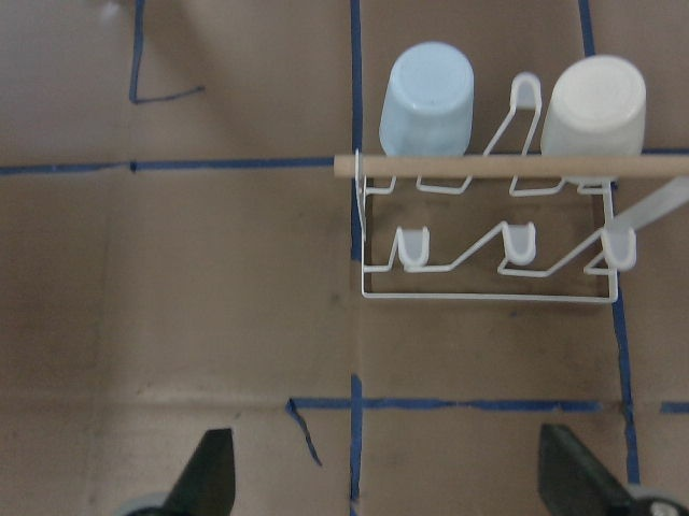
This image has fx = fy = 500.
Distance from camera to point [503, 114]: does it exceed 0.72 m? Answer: no
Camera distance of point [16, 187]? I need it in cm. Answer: 52.5 cm
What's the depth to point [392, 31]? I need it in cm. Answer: 52.6 cm
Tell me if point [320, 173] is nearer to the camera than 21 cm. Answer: no
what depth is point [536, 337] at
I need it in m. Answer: 0.456 m
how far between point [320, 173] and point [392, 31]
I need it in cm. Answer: 17.3 cm
